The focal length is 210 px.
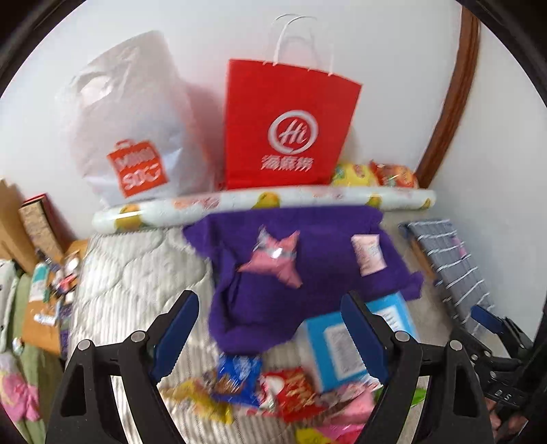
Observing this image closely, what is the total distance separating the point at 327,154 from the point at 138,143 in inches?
13.15

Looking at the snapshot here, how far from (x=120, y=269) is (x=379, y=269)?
1.485 feet

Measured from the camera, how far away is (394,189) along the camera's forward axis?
1.486ft

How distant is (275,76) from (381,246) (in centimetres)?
35.3

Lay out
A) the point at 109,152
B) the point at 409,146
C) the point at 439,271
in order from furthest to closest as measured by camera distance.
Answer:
the point at 409,146
the point at 439,271
the point at 109,152

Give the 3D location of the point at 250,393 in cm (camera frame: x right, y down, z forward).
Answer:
(-2.1, 16.5, 17.7)

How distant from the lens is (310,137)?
0.341 meters

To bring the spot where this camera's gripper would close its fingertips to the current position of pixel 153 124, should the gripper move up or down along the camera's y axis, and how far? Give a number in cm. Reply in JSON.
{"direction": "up", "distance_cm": 19.2}

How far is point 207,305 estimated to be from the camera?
27.7 centimetres

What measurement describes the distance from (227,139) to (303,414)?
40.3 cm

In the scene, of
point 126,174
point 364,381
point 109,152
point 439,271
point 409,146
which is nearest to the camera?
point 364,381

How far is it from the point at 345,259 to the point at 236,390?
0.911 feet

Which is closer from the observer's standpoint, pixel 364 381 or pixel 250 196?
pixel 364 381

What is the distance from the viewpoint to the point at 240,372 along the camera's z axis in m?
0.194

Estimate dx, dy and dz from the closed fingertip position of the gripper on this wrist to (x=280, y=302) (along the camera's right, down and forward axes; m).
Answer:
(0.014, 0.058, 0.159)

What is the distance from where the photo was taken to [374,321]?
78mm

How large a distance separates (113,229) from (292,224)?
0.332 meters

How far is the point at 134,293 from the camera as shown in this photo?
26.5 cm

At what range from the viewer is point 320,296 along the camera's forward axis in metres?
0.305

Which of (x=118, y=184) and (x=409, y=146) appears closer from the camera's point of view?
(x=118, y=184)

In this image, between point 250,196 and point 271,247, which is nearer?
point 271,247

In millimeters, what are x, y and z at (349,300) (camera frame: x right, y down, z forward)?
(41, 32, 100)

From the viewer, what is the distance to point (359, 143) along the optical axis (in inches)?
20.29

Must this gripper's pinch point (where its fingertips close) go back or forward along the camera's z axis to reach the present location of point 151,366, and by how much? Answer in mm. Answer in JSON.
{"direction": "back", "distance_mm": 75}

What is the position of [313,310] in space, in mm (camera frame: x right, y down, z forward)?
(62, 105, 287)

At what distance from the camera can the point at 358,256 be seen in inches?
14.20

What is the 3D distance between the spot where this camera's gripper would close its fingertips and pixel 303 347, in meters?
0.142
